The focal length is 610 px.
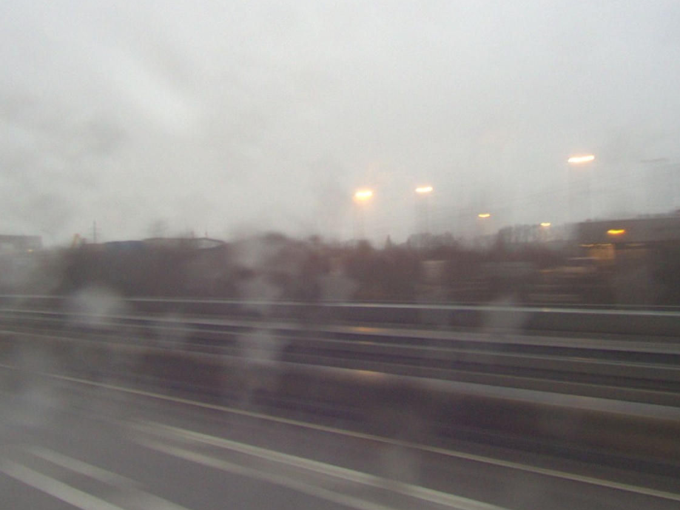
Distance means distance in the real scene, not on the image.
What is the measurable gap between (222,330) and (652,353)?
6.01 metres

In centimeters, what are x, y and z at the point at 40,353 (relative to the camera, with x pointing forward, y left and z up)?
(1138, 585, -186)

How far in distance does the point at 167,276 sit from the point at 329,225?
950cm

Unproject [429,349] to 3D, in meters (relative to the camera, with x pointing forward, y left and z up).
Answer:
(6.66, -0.97, -1.00)

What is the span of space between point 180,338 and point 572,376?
557 cm

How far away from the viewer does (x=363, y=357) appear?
693 centimetres

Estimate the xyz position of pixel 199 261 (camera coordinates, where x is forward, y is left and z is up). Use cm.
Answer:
(3282, 777, -31)

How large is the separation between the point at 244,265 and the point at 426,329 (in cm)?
2700

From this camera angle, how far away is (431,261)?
25.0m

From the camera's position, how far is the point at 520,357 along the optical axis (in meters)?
5.93

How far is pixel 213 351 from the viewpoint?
27.5ft

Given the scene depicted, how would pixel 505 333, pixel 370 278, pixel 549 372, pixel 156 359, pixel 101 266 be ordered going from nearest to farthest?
pixel 549 372 → pixel 505 333 → pixel 156 359 → pixel 370 278 → pixel 101 266

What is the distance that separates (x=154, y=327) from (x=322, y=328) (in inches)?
148

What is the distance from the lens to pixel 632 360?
5.89 meters

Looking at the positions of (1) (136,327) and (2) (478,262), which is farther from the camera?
(2) (478,262)

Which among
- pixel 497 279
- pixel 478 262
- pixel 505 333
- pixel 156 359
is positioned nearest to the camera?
pixel 505 333

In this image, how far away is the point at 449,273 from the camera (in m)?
22.0

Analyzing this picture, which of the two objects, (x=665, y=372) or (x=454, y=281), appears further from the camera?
(x=454, y=281)

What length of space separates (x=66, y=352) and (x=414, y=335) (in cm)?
761

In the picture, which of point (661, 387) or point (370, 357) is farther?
point (370, 357)

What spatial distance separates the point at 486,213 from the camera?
24.4m

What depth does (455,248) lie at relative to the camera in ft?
77.6

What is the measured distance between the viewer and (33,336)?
12159mm
